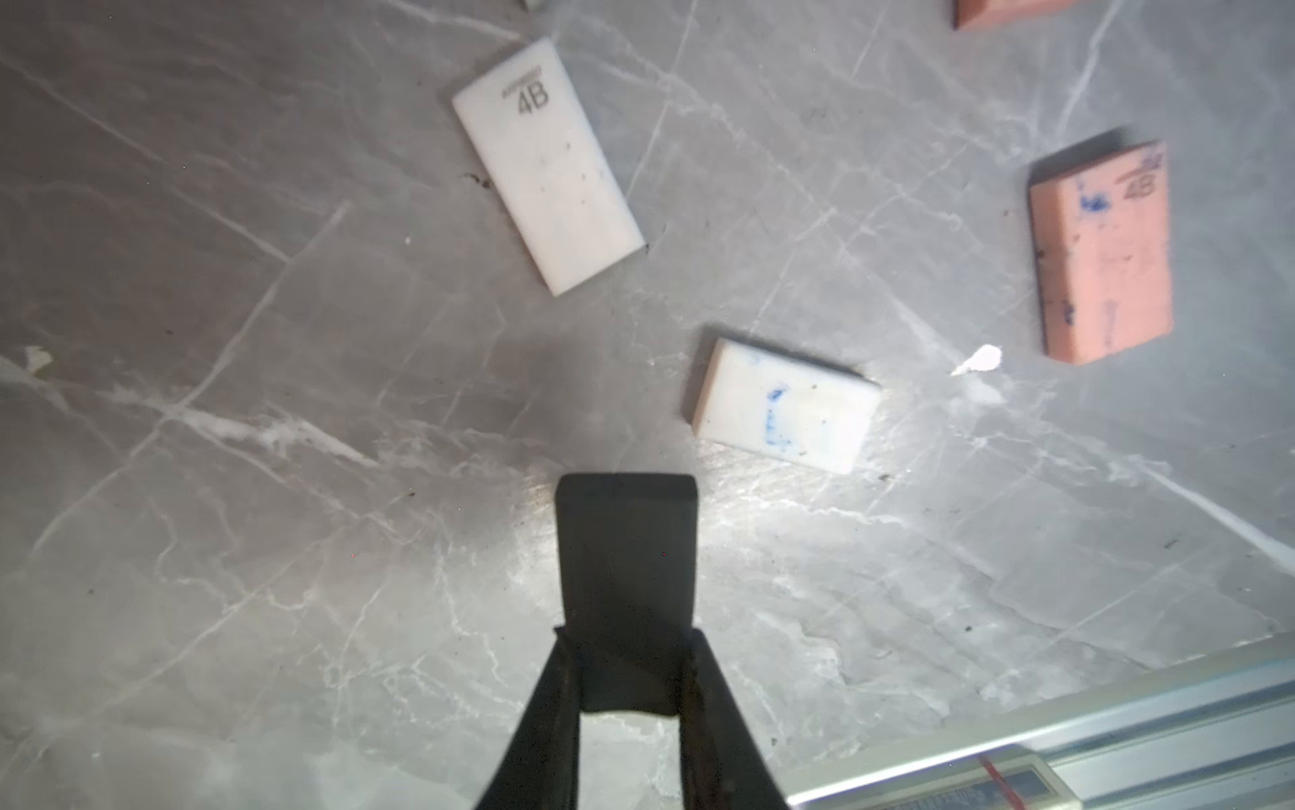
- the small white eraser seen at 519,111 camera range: 96 mm
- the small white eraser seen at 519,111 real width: 24 mm
